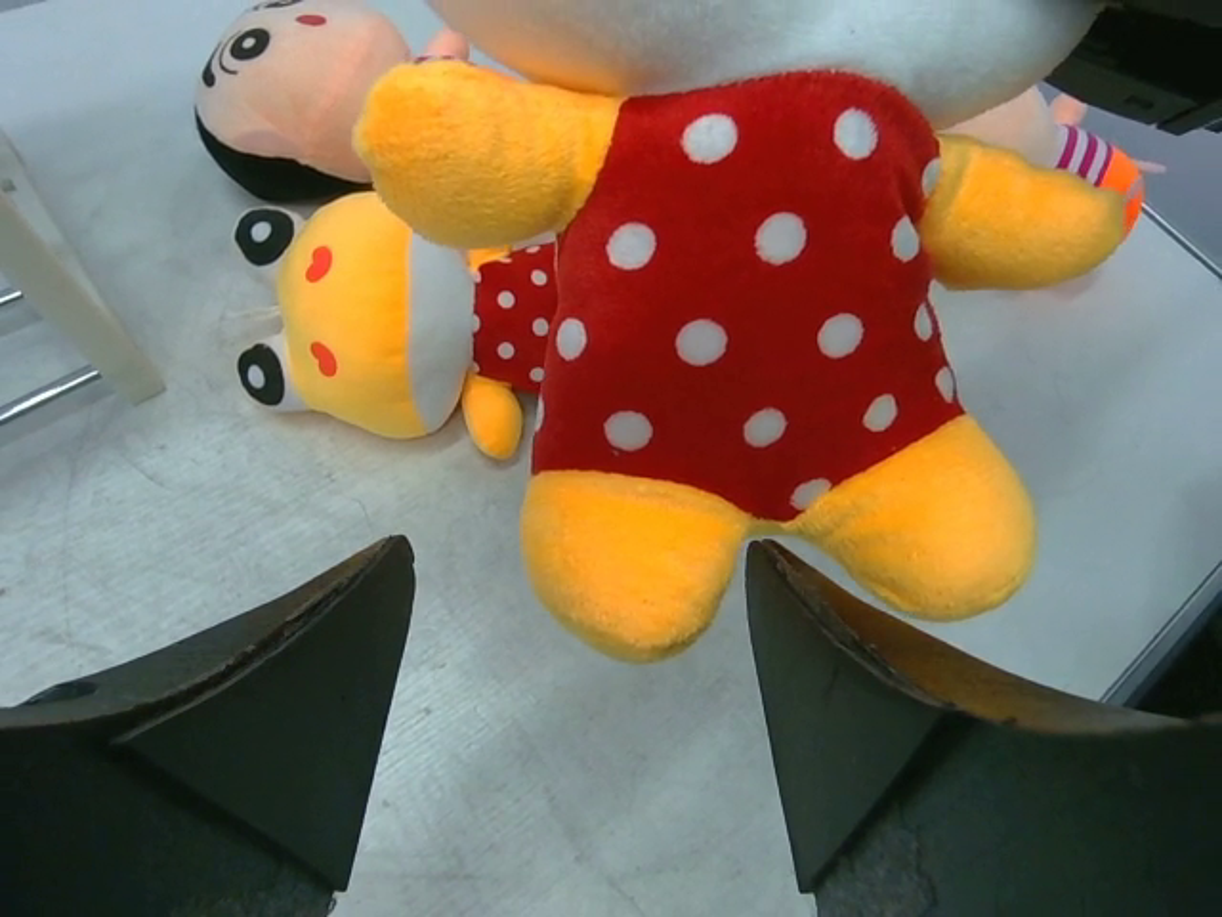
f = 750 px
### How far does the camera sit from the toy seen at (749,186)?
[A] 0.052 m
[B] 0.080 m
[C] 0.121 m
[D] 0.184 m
C

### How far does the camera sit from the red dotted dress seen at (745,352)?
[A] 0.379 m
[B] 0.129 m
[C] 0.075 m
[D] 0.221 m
B

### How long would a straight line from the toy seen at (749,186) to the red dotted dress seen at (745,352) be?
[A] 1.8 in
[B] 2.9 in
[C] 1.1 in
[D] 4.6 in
C

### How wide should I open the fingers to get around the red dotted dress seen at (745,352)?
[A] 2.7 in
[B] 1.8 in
A

